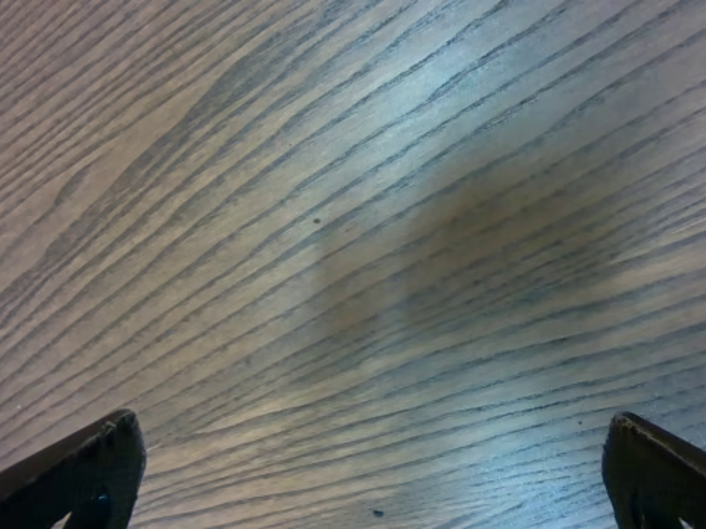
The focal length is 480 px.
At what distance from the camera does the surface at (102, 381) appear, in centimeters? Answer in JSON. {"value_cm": 21.7}
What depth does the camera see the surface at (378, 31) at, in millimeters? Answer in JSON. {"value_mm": 154}
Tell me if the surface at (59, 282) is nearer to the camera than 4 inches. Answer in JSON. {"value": false}
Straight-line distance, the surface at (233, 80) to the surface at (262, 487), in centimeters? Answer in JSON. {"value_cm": 16.6}
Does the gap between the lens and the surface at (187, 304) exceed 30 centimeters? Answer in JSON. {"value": false}
